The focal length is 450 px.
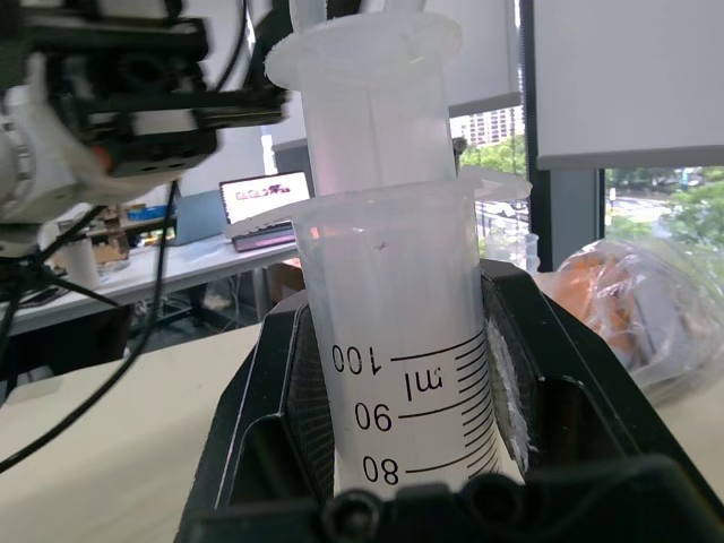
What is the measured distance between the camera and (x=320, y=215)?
0.255ft

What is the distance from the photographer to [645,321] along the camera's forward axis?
310mm

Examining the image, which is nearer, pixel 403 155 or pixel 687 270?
pixel 403 155

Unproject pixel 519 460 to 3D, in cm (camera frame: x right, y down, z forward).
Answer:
(2.7, 3.1, 7.3)

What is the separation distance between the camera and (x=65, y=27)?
0.133 meters

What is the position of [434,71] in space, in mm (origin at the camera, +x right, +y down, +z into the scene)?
(14, -35, 77)

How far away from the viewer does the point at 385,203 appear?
7.3 centimetres

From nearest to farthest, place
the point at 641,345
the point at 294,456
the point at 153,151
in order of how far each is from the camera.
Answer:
the point at 294,456 < the point at 153,151 < the point at 641,345

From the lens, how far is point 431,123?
0.078m

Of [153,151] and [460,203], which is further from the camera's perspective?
[153,151]

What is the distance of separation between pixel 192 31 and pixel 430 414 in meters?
0.144

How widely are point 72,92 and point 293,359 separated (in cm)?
12.4

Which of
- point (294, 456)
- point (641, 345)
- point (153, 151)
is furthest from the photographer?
point (641, 345)

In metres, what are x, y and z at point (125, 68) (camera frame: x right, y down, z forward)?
(-0.074, -0.065, 0.141)

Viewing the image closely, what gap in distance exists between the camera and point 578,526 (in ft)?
0.181

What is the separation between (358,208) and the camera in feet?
0.246

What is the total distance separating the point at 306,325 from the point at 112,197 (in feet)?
0.629

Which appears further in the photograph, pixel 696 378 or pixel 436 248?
pixel 696 378

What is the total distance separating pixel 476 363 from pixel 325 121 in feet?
0.166

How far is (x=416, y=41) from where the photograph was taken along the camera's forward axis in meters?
0.073

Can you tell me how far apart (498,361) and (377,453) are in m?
0.027

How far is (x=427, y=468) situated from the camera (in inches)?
3.13

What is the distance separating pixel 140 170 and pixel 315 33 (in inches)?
4.64
